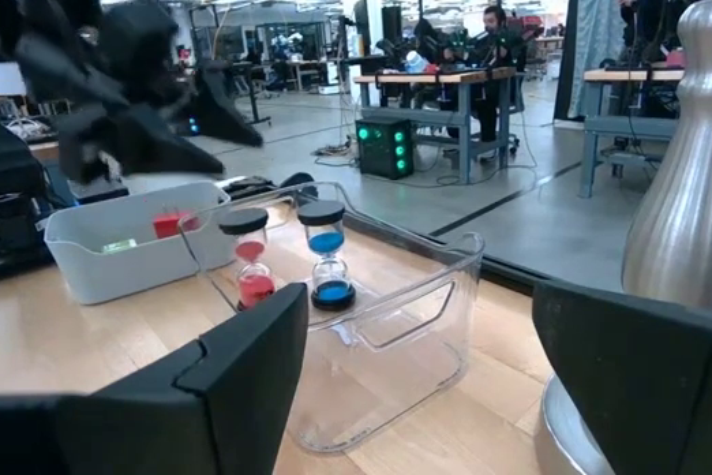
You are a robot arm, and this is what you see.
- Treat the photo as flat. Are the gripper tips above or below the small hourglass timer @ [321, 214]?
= below
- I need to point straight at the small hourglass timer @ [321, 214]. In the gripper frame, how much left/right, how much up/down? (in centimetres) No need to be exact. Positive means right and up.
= -7, -8
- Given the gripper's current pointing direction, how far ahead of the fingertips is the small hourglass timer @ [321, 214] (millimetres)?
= 288
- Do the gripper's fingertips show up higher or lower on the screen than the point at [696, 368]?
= higher
